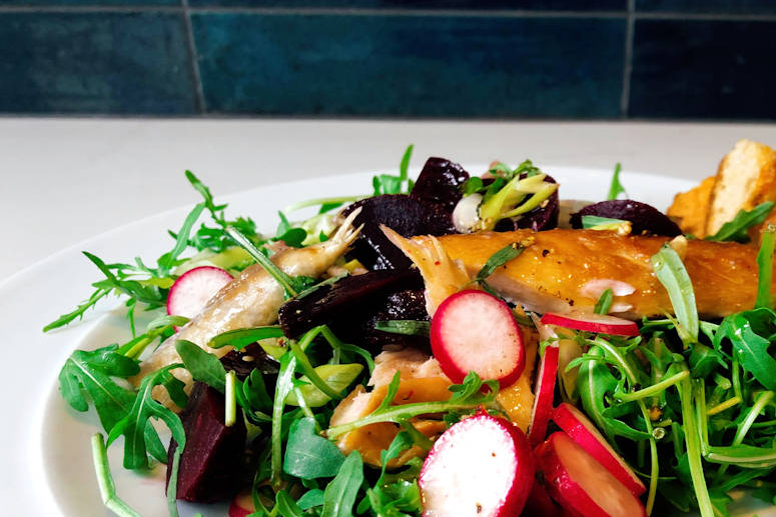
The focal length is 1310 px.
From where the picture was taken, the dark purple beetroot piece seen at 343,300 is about 0.33 metres away.
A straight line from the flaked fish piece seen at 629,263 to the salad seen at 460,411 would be 0.06 metres long.
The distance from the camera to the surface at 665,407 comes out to 0.32 metres.
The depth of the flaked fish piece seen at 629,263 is 0.33 metres.
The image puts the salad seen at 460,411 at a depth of 0.30 metres.
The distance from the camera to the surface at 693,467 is 0.30 metres.
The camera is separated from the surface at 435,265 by 0.32 metres.
